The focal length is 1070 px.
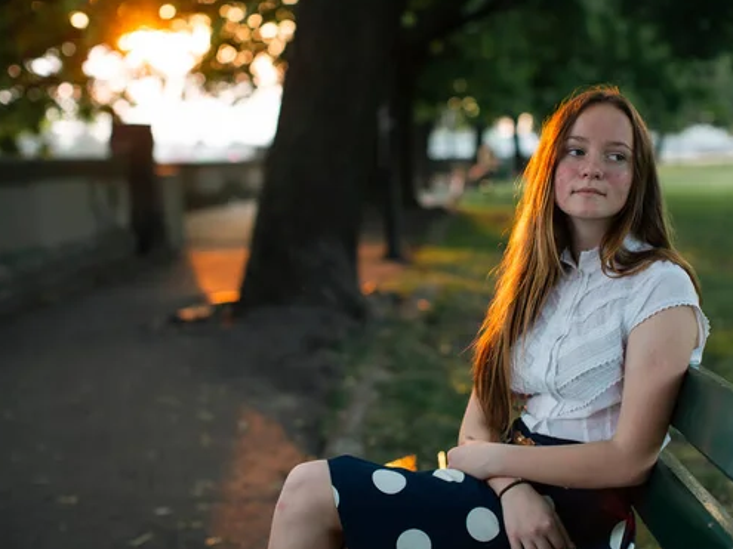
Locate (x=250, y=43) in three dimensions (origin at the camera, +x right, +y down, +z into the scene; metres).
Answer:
(-1.48, -2.96, 13.76)

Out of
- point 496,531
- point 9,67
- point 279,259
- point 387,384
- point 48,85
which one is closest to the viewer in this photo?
point 496,531

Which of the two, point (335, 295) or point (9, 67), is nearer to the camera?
point (335, 295)

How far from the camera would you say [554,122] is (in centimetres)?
267

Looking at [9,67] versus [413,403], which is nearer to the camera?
[413,403]

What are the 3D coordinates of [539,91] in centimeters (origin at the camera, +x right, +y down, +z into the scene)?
(470, -499, 2906)

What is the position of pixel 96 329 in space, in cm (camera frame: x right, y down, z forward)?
(-235, 48, 936)

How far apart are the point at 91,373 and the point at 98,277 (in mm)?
5535

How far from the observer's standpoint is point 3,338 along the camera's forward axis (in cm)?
886

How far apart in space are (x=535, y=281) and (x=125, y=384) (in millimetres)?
4971

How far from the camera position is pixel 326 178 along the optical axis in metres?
9.04

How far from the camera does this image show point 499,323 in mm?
2725

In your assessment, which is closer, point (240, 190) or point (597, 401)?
point (597, 401)

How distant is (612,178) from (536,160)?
0.86 feet

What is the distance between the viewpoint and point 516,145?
49.7 metres

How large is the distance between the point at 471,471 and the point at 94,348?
6.36m

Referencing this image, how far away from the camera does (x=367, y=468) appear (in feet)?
7.93

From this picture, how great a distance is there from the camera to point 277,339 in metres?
8.14

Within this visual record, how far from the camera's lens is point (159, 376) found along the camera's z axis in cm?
733

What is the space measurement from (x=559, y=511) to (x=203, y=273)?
1160 cm

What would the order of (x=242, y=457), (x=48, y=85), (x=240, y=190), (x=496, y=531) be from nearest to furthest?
1. (x=496, y=531)
2. (x=242, y=457)
3. (x=48, y=85)
4. (x=240, y=190)

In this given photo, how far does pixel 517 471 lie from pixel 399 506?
0.95ft

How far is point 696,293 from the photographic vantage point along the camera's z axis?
7.76ft
